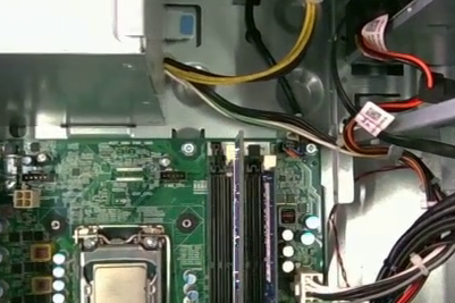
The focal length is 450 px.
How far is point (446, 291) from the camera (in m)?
0.291
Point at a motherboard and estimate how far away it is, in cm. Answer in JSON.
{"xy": [59, 278], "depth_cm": 25.5}
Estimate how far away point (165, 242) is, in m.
0.261
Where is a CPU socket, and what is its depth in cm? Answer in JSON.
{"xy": [121, 255], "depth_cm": 25.4}
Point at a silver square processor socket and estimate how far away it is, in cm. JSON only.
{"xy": [119, 297], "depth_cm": 25.3}
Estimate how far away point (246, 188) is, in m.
0.259
